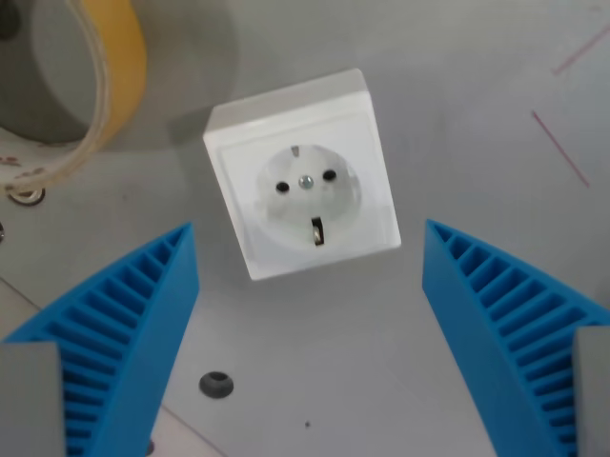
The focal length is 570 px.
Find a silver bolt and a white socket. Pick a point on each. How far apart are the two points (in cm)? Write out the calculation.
Silver bolt: pixel (306, 181), depth ≈ 22.4 cm
White socket: pixel (295, 152), depth ≈ 20.8 cm
Gap across the image ≈ 1.0 cm
Depth gap = 22.4 − 20.8 = 1.6 cm
Straight-line distance = √(gap across the image² + depth gap²) = √(1.0² + 1.6²) = 1.9 cm
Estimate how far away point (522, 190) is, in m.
0.26
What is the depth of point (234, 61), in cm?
23.7
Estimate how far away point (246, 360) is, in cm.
29.8
